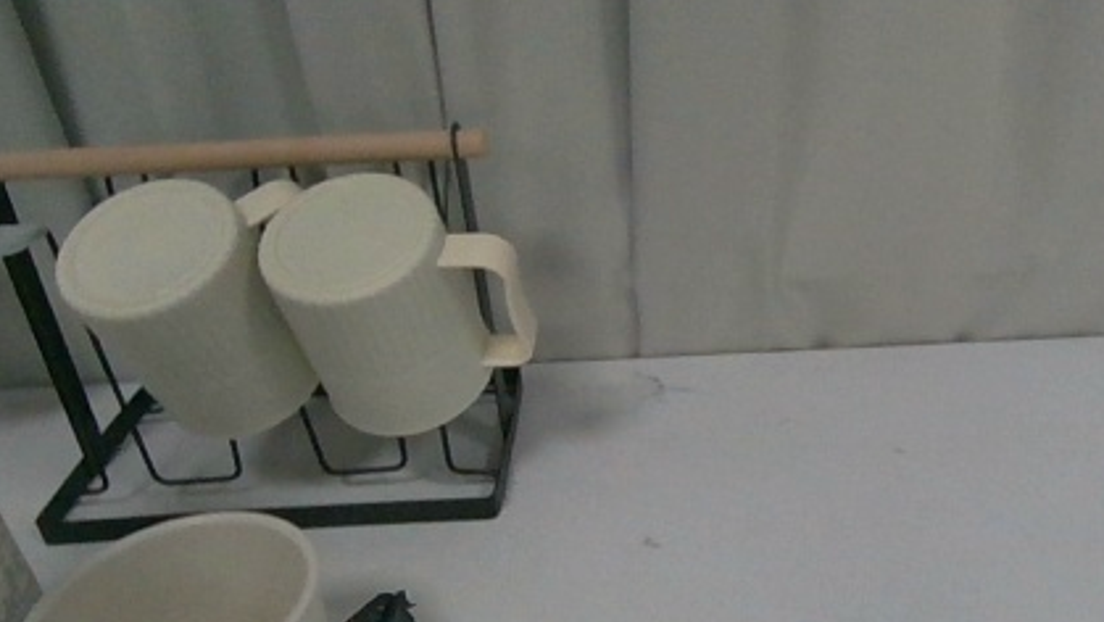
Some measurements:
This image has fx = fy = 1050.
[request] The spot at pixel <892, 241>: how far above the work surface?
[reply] ~7.9 centimeters.
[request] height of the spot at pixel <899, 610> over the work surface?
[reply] ~0.0 centimeters.
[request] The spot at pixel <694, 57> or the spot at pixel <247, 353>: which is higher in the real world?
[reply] The spot at pixel <694, 57>.
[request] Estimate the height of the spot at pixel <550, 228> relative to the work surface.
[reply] ~9.6 centimeters.
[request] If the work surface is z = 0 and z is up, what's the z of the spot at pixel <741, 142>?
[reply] ~14.4 centimeters.
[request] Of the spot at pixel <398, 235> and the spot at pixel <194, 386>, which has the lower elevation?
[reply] The spot at pixel <194, 386>.
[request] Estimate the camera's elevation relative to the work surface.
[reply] ~33.1 centimeters.
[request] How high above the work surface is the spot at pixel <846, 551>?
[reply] ~0.0 centimeters.
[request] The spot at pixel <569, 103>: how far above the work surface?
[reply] ~16.7 centimeters.
